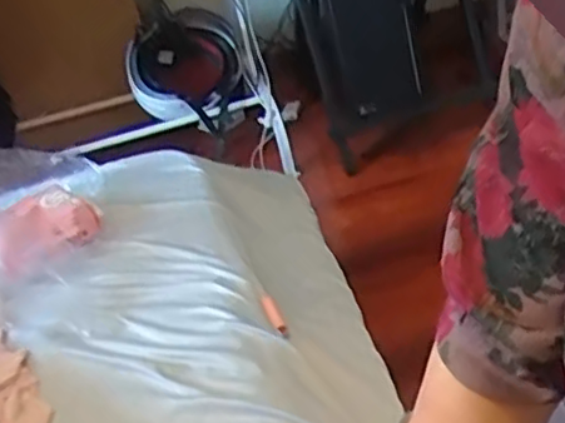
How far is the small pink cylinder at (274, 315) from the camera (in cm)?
84.3
